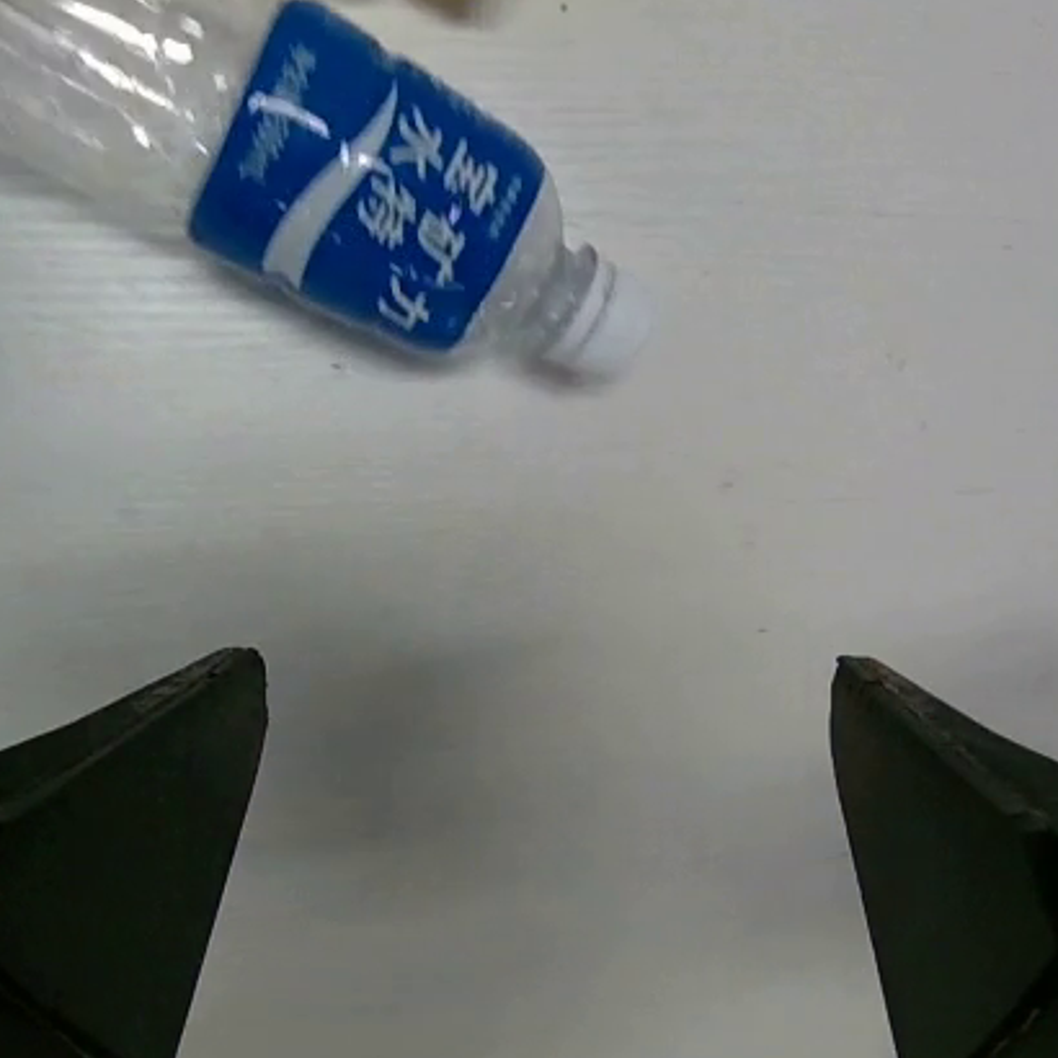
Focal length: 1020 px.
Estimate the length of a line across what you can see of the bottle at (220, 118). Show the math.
Real size ~ 7.0 cm
Opposite edges: (166, 235), (275, 1)
Size in the image = sqrt((275 - 166)**2 + (235 - 1)**2) = 258 px
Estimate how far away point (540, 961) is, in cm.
34.5
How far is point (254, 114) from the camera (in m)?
0.22
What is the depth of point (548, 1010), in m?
0.35
